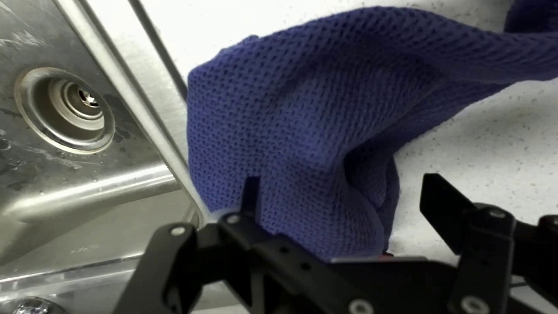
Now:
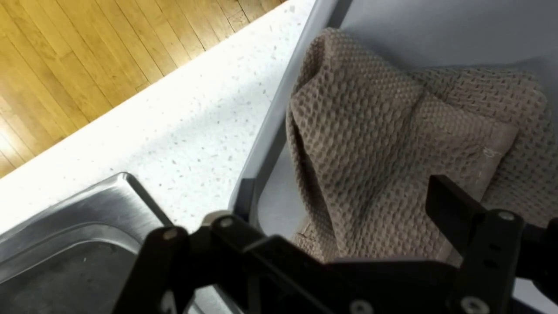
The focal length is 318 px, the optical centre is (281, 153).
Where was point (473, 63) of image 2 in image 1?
out of view
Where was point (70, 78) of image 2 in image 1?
out of view
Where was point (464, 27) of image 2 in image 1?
out of view
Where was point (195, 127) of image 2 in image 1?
out of view
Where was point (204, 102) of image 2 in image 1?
out of view
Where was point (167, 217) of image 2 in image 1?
out of view
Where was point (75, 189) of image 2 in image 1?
out of view
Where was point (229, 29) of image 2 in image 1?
out of view
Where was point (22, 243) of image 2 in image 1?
out of view
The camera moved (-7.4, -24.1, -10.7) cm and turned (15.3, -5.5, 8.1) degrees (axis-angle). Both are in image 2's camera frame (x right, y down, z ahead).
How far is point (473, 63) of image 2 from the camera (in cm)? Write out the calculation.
Same point in image 1: out of view, so can't triangulate
Depth by eye ~ 20.0 cm
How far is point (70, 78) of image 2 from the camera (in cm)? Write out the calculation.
Same point in image 1: out of view, so can't triangulate
Depth by eye ~ 114.0 cm
